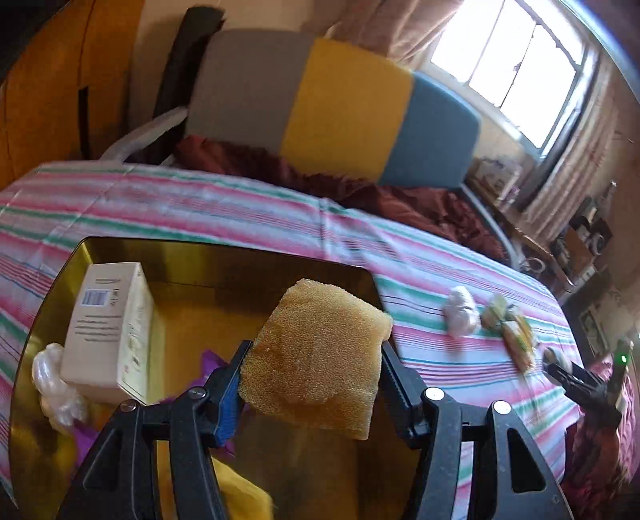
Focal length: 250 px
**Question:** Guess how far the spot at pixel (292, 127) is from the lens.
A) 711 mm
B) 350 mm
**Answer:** A)

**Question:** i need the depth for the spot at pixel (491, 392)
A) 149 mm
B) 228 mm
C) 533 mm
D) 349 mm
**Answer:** B)

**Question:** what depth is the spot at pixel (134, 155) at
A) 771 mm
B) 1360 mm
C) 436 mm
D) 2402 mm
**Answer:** C)

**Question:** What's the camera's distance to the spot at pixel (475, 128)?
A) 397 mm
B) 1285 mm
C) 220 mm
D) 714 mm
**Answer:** D)

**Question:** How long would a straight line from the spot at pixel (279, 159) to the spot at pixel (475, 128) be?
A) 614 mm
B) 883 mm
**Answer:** B)

